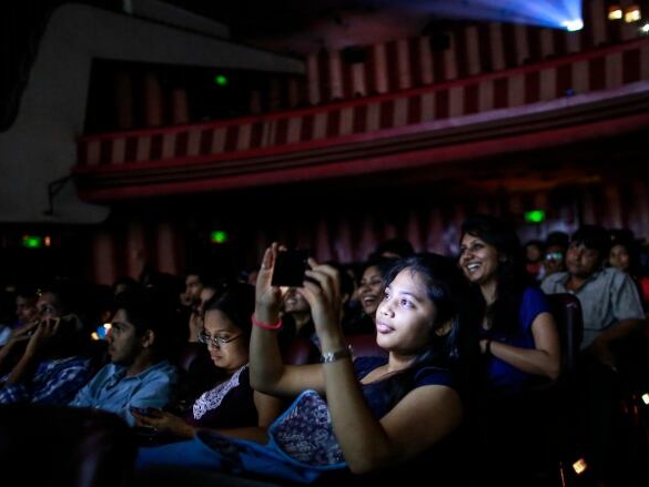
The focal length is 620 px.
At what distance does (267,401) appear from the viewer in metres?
1.65

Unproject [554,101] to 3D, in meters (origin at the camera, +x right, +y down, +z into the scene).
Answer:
(2.38, -1.47, 6.40)

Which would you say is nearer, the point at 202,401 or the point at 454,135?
the point at 202,401

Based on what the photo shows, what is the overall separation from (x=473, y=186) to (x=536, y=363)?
7247 millimetres

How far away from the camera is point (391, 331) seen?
132 cm

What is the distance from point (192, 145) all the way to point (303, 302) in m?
5.94

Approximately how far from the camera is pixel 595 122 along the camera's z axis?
615cm

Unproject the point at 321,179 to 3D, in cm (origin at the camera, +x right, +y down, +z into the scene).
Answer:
(-4, -80, 769)

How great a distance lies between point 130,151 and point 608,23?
7.40 meters

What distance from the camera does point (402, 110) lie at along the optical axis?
24.3ft

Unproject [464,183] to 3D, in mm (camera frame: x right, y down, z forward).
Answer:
(1935, -828, 8565)

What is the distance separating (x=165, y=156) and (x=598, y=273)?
21.3 ft

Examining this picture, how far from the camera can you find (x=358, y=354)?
208 cm

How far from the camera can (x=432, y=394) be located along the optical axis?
1205 mm

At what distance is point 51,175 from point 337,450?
812 cm

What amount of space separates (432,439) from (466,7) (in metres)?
10.5

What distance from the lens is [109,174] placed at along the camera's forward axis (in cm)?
845

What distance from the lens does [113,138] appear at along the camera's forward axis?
863 centimetres

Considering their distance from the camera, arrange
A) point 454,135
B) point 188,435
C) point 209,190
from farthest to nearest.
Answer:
point 209,190 > point 454,135 > point 188,435

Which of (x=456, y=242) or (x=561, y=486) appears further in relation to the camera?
(x=456, y=242)

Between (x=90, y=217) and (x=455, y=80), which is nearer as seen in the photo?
(x=455, y=80)

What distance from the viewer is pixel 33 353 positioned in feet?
7.92

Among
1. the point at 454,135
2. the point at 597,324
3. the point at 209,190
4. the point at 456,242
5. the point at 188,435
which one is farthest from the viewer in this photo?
the point at 456,242
